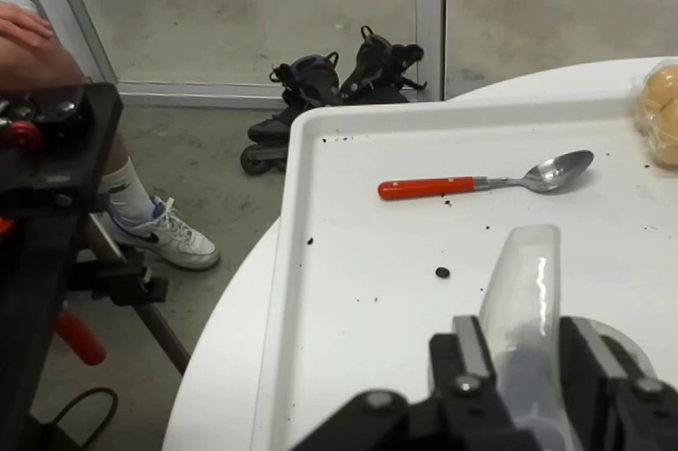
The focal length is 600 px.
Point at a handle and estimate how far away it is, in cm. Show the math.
Position in the image: (397, 189)
Endpoints: (378, 192), (474, 182)
Span in the image = √((474 − 378)² + (192 − 182)²) = 97 px
Real span ≈ 8.6 cm
Depth = focal length × real span / span in the image = 600 × 8.6 / 97 = 53.2 cm
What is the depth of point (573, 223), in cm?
51.8
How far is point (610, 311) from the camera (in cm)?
45.6
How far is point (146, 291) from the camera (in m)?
0.47
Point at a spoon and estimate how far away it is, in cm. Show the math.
Position in the image: (551, 175)
Endpoints: (393, 200), (586, 169)
Span in the image = √((586 − 393)² + (200 − 169)²) = 195 px
Real span ≈ 17.3 cm
Depth = focal length × real span / span in the image = 600 × 17.3 / 195 = 53.2 cm
